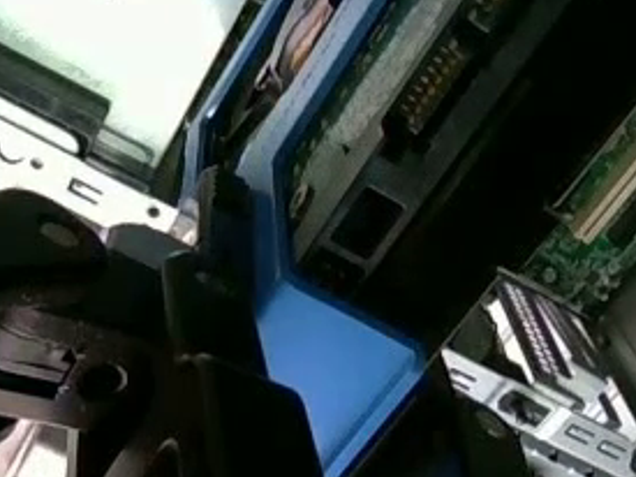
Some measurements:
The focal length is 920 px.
**Question:** Less than 20 cm from the camera: is that where the spot at pixel 149,130 is? Answer in JSON.
**Answer:** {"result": false}

**Question:** In terms of depth, which comes first from the camera: the spot at pixel 167,119 or the spot at pixel 10,262? Answer in JSON.
**Answer:** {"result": "spot at pixel 10,262"}

**Question:** Estimate the camera's range to the spot at pixel 516,422. Use centimeters. Answer in JSON.
**Answer:** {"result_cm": 34.3}

**Question:** Depth to the spot at pixel 294,265, please. Use centimeters. Answer in JSON.
**Answer:** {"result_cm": 13.4}

**Question:** how far is the spot at pixel 167,119 from the spot at pixel 149,130 in real life
Use centimeters. Answer in JSON.
**Answer:** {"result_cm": 0.7}

